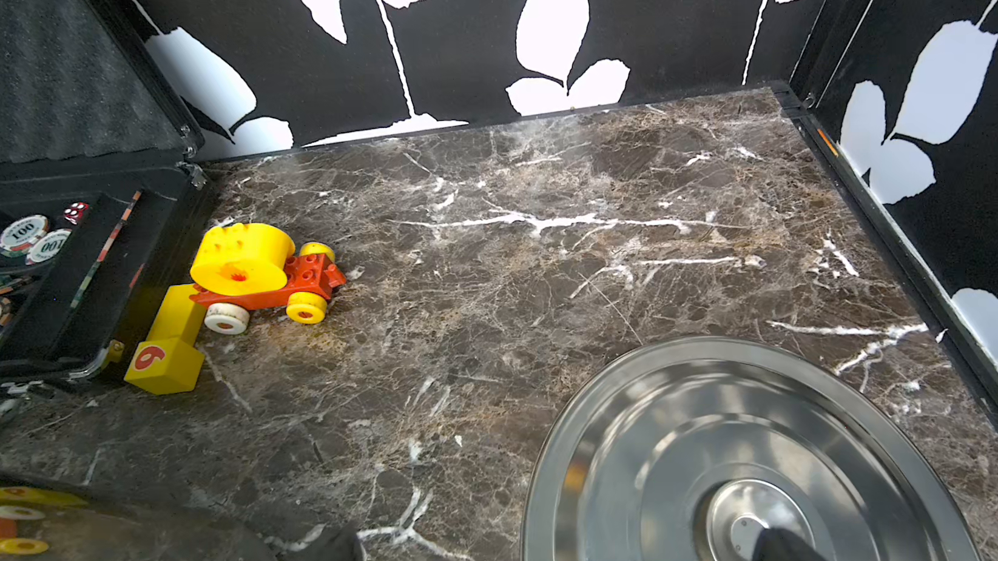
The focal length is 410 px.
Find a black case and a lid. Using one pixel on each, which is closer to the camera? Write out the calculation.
Black case: pixel (85, 128), depth ≈ 37.3 cm
Lid: pixel (712, 440), depth ≈ 26.1 cm
Compare the depths: 26.1 < 37.3
Closer: lid
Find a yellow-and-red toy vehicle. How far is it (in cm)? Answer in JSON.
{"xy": [247, 270], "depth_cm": 29.9}
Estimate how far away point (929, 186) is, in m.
0.384
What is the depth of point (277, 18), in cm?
38.0
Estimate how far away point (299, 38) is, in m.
0.395
